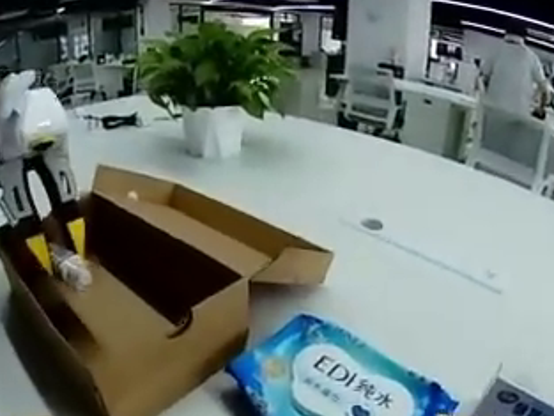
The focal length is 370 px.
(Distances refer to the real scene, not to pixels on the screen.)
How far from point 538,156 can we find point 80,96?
625.7 centimetres

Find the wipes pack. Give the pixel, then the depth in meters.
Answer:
[338,392], 0.269 meters

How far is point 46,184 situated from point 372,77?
3.353 metres

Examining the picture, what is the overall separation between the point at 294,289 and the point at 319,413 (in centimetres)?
20.3

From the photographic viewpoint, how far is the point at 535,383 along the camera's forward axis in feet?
1.016

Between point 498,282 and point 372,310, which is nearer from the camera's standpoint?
point 372,310

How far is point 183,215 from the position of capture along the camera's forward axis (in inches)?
22.36

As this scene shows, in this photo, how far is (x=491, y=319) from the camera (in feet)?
1.339

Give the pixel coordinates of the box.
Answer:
(126, 312)

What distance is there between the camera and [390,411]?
0.252 m

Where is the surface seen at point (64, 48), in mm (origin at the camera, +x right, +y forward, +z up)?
(-3733, 5602, 3073)

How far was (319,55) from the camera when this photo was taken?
6.094 meters

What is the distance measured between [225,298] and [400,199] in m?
0.530

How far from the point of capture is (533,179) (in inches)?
65.62

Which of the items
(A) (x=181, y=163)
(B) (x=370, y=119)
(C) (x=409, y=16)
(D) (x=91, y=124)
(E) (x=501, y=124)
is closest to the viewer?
(A) (x=181, y=163)

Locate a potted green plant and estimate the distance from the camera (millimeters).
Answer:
[215,82], 781 millimeters

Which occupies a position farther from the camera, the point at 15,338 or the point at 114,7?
the point at 114,7

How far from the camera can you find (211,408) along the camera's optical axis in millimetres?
285

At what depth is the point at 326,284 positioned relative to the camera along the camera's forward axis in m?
0.459

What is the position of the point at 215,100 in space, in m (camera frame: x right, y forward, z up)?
(-0.134, 0.807, 0.245)
